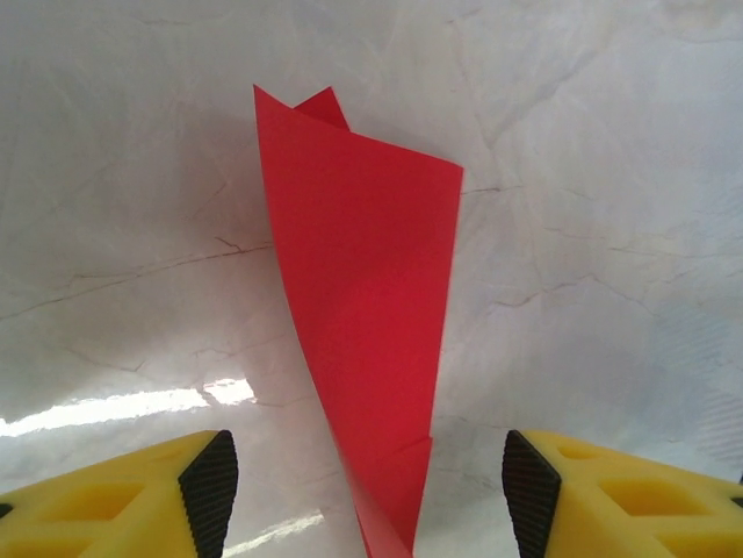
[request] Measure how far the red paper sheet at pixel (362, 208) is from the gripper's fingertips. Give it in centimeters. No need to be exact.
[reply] 7 centimeters
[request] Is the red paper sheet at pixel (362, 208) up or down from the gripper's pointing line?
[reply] up
